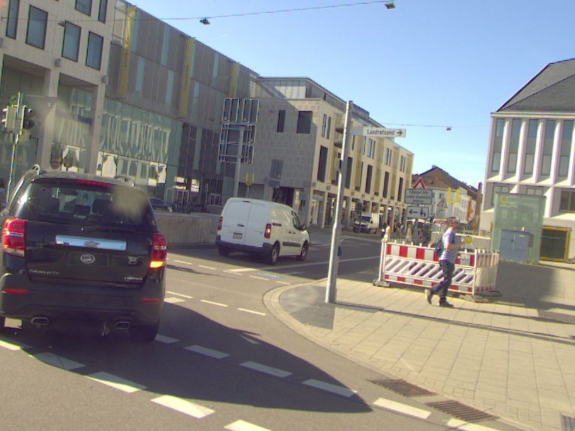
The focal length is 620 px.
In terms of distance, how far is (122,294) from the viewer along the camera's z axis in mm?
5531

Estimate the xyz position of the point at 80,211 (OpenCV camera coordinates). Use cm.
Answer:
(-186, -4, 540)

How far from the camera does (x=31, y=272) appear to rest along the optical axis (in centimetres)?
521

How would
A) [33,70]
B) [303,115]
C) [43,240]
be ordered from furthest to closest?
[303,115] > [33,70] > [43,240]

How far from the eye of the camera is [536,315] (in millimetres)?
13379

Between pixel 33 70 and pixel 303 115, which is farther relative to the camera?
pixel 303 115

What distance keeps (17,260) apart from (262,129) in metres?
69.3

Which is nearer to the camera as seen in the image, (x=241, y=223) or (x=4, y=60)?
(x=241, y=223)

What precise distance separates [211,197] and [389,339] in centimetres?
6220

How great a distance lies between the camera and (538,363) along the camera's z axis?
8.77m

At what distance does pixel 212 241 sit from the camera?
892 inches

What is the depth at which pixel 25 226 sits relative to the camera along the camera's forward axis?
17.5ft

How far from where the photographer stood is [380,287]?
611 inches

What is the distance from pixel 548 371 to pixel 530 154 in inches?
2325

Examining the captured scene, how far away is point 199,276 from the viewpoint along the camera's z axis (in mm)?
13347

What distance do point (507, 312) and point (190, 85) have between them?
54.8 m

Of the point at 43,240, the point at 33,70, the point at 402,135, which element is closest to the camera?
the point at 43,240

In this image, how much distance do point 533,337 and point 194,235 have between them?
466 inches

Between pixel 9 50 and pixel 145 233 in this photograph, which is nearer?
pixel 145 233

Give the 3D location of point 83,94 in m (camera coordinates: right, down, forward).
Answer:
(-16.74, -9.58, 49.13)

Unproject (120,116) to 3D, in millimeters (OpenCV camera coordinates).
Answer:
(-14877, -8477, 53792)

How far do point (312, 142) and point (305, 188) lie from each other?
5008mm

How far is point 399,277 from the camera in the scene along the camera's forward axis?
15.5 m
